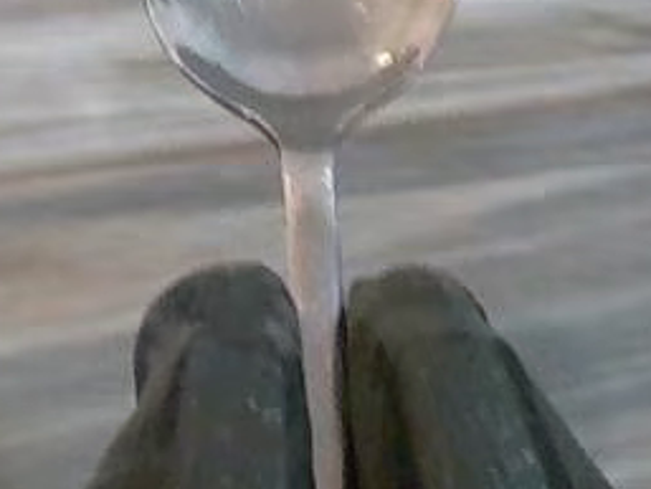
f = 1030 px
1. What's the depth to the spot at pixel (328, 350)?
Roughly 0.102 m from the viewpoint.
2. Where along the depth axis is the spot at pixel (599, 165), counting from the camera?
Approximately 0.320 m.
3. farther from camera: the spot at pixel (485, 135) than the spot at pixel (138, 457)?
yes
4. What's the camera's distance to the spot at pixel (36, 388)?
Roughly 0.221 m from the viewpoint.
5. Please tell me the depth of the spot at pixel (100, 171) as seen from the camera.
It's 0.309 m away.
